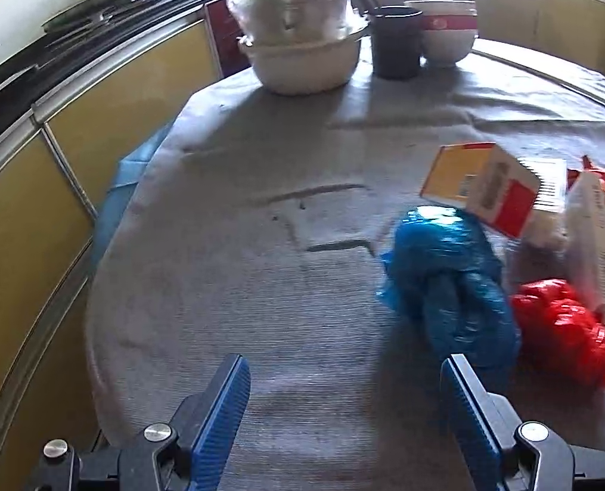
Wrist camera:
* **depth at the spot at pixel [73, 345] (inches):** 18.3
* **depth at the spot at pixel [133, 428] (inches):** 7.9
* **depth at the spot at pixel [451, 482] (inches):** 6.0
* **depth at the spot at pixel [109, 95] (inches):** 18.7
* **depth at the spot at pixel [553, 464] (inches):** 2.1
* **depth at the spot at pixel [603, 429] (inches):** 5.7
